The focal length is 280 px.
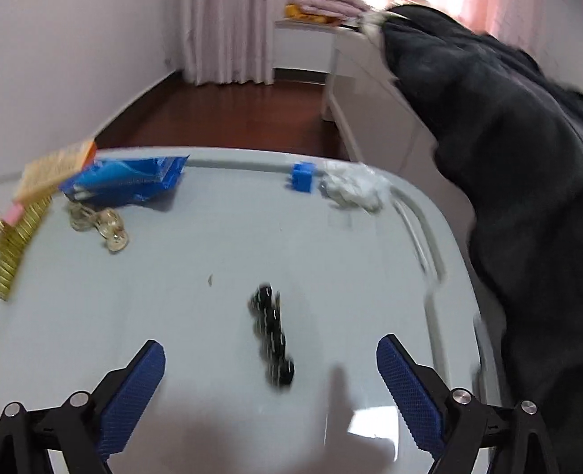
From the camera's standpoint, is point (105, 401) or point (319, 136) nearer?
point (105, 401)

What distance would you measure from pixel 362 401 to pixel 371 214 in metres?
0.143

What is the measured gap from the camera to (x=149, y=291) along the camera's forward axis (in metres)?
0.154

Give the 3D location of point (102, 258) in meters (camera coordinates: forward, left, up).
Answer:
(0.165, 0.137, -0.012)

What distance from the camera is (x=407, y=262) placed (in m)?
0.191

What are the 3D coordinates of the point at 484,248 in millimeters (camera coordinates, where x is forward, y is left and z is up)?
(189, -163, -5)

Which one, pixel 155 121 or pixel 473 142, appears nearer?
pixel 473 142

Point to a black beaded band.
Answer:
(271,336)

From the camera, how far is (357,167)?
225mm

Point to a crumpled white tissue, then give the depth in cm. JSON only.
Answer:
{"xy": [353, 187], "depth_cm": 21.2}

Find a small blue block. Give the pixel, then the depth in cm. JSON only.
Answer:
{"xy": [302, 176], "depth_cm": 22.2}

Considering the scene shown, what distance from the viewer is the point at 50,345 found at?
11.5 centimetres

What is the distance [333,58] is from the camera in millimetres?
976

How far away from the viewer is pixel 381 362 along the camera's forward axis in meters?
0.105

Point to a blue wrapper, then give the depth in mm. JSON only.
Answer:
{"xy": [125, 179], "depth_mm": 176}

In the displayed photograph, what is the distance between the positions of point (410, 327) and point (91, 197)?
0.250 meters

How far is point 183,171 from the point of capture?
235 mm

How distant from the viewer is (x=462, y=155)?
23.4 centimetres

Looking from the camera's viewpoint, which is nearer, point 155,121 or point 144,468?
point 144,468

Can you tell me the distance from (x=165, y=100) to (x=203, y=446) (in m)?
1.680

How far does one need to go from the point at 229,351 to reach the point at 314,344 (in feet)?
0.155
